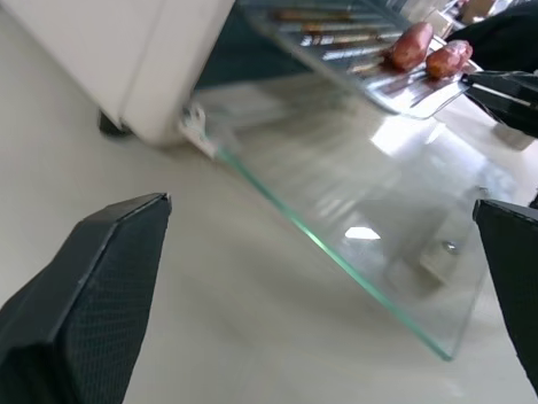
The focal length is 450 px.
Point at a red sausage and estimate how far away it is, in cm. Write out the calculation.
Position in the image: (410, 49)
Edges: (402, 35), (425, 58)
Size in pixels = √((425 − 402)² + (58 − 35)²) = 33 px
Physical size ≈ 2.2 cm
Distance from the camera = focal length × physical size ÷ size in pixels = 450 × 2.2 ÷ 33 = 30.0 cm
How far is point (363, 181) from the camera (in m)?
0.332
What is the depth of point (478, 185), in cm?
42.1
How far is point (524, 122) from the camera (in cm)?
29.9
